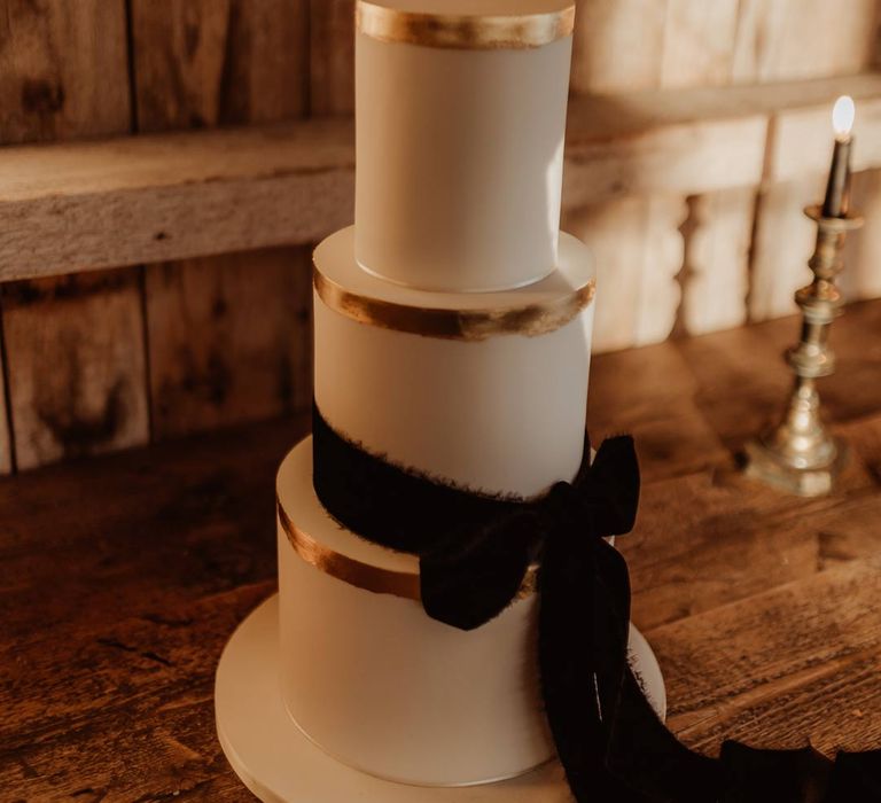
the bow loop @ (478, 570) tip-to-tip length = 9 cm.
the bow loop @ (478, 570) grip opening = 5 cm.
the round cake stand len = 28 cm.
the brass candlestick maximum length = 22 cm.
